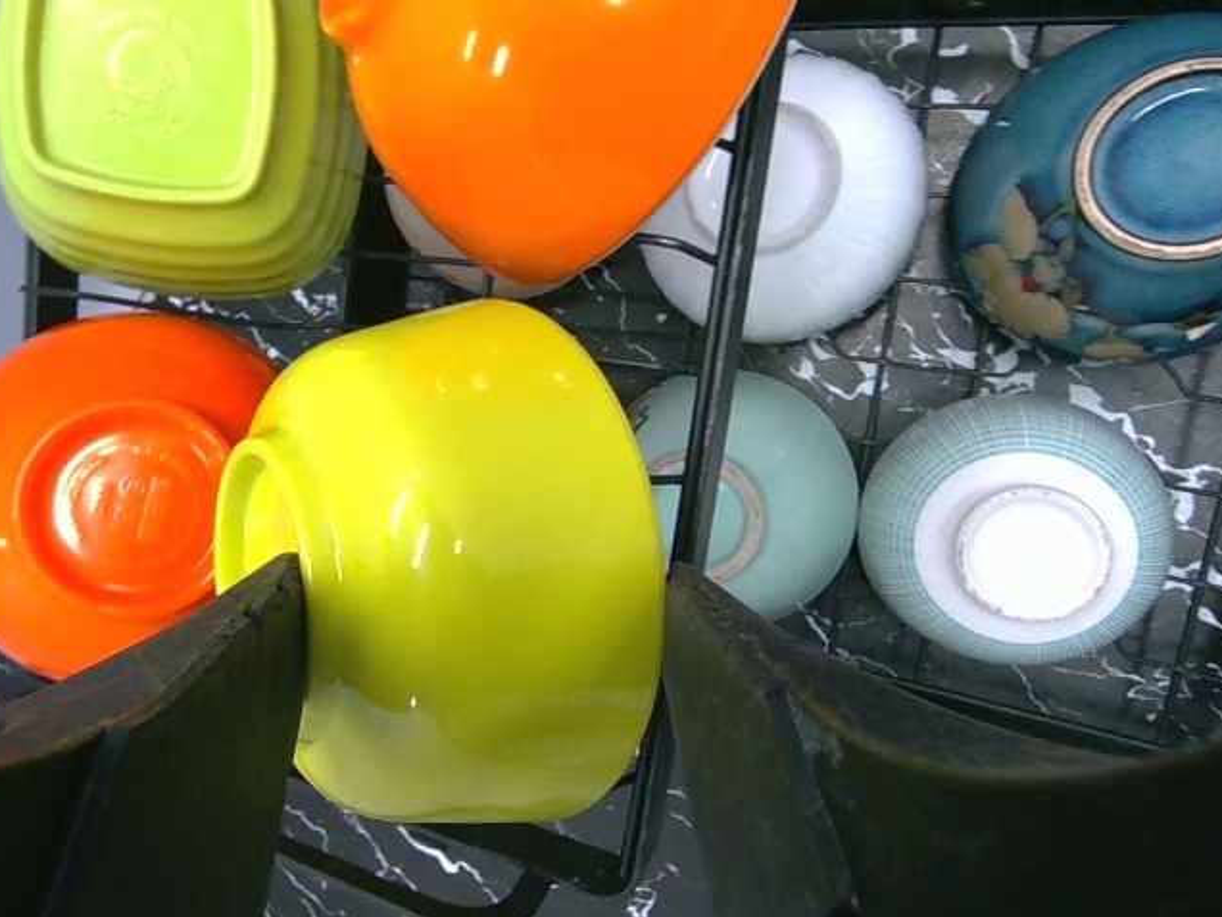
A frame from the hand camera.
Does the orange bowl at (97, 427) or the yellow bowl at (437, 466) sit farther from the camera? The orange bowl
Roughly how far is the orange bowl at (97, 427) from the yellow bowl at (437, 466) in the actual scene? 105 millimeters
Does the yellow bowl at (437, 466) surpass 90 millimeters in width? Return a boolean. False
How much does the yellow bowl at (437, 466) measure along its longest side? 90 millimeters
